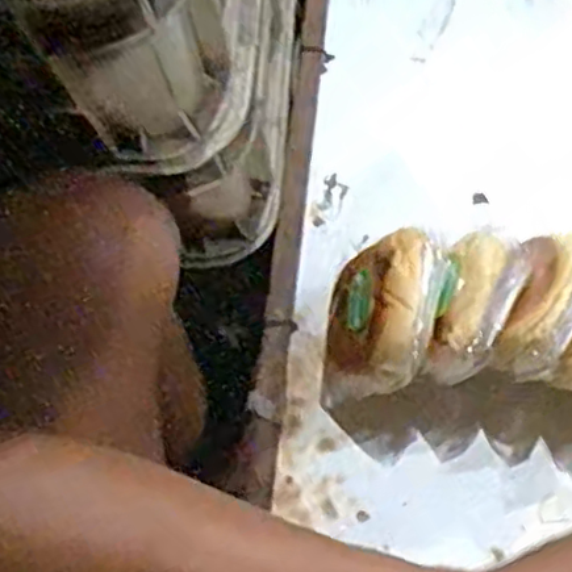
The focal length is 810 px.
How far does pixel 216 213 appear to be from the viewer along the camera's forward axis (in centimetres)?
52.6

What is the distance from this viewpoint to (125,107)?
0.417 meters

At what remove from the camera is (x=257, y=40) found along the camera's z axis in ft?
1.573

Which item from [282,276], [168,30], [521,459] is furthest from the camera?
[282,276]

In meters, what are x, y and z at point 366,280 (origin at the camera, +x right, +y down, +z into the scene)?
(0.049, -0.003, 0.486)

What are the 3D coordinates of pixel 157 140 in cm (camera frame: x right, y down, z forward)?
(-6.8, -7.8, 45.2)

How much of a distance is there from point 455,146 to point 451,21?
0.104m

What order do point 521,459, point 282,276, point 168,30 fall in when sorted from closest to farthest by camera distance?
point 168,30
point 521,459
point 282,276

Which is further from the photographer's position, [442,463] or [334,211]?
[334,211]

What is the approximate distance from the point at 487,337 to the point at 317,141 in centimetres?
22.2

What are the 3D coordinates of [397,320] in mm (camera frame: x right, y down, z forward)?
(63, 19, 450)

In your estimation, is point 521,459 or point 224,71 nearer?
point 224,71

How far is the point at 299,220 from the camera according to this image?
574mm

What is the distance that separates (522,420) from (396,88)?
0.258 metres

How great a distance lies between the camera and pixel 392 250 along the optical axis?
1.541 ft

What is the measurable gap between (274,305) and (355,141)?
13.7 cm

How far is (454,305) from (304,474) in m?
0.150

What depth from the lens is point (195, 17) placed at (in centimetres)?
39.6

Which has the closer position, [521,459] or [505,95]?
[521,459]

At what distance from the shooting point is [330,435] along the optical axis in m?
0.524

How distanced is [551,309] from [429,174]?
0.172 meters

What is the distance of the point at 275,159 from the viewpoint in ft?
1.995

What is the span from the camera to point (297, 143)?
0.611 m
